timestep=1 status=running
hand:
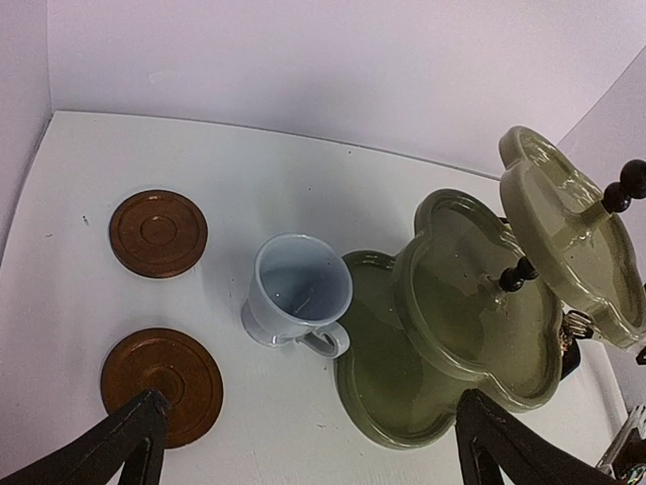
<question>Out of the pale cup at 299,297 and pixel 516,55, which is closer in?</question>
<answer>It looks like the pale cup at 299,297 is nearer.</answer>
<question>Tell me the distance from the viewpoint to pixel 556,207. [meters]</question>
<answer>I'd estimate 0.22 m.</answer>
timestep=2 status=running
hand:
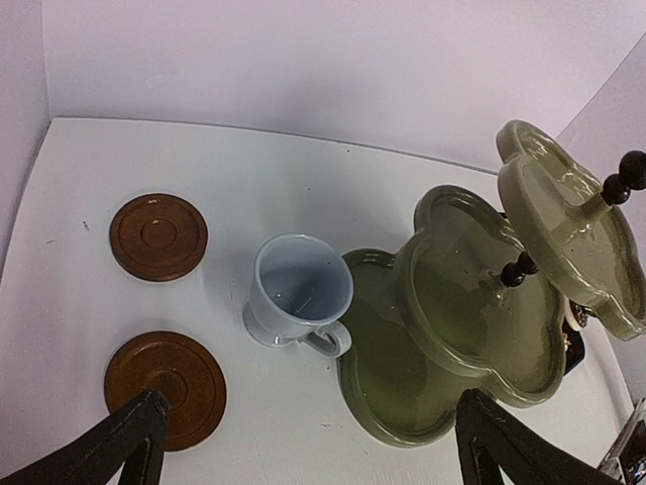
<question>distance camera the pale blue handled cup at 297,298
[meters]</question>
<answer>The depth is 0.34 m.</answer>
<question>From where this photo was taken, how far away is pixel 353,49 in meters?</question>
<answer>Roughly 0.46 m from the viewpoint.</answer>
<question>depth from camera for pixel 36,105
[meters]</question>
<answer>Somewhere near 0.33 m.</answer>
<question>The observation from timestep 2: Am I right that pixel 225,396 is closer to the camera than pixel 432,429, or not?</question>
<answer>yes</answer>
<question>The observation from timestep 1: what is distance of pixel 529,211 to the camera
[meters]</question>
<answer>Estimated at 0.17 m.</answer>
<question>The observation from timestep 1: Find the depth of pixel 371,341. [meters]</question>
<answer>Depth: 0.37 m.</answer>
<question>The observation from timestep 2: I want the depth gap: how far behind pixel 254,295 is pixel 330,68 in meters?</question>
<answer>0.21 m more distance.</answer>
